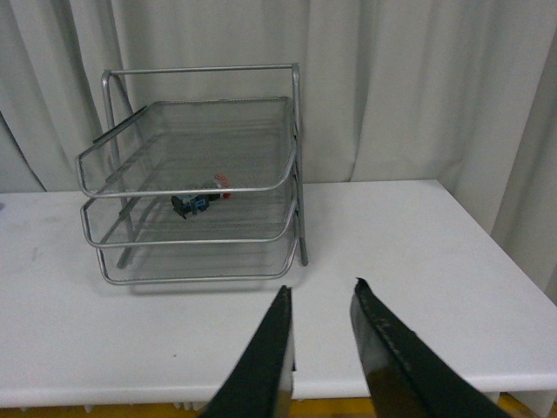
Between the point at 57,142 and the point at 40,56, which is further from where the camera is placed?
the point at 57,142

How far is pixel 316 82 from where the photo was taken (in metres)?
0.613

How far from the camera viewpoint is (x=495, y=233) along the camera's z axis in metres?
0.751

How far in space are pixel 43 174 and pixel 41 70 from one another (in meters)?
0.219

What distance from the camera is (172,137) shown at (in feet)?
2.191

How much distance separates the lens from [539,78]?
1.820ft

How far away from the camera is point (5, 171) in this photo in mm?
697

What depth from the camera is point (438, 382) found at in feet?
0.206

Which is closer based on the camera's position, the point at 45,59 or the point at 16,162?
the point at 45,59

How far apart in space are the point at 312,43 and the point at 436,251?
0.392 m

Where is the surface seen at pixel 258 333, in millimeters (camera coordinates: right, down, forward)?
(-4, 27, 77)

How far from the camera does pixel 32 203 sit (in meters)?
0.682

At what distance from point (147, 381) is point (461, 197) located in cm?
64.4

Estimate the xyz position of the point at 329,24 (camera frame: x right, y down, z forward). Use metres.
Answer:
(0.083, -0.309, 0.565)

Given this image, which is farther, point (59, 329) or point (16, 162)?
point (16, 162)

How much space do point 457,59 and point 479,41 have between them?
4.4 cm

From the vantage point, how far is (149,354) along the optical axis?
1.271 feet
